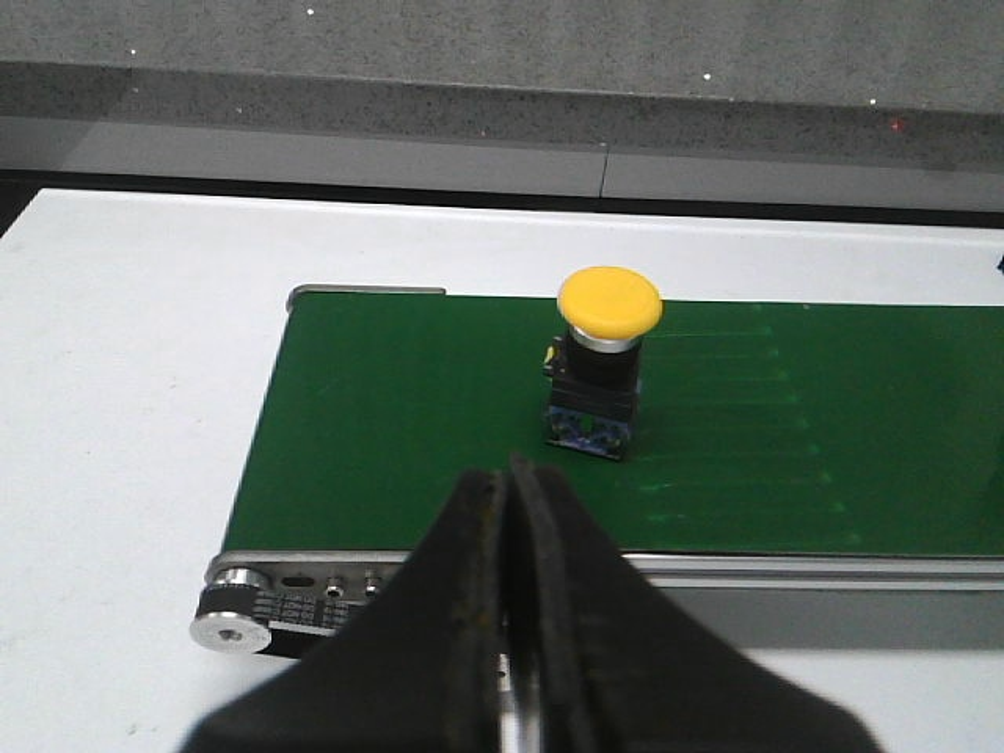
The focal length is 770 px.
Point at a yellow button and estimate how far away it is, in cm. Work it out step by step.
Pixel: (607, 301)
Edge pixels: (559, 303), (661, 303)
Size in pixels = 661 - 559 = 102 px
True size ~ 3.7 cm
Distance from the camera = focal length * true size / size in pixels = 770 * 3.7 / 102 = 27.9 cm
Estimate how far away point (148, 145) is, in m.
0.552
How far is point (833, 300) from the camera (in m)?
0.515
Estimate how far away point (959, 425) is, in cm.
34.5
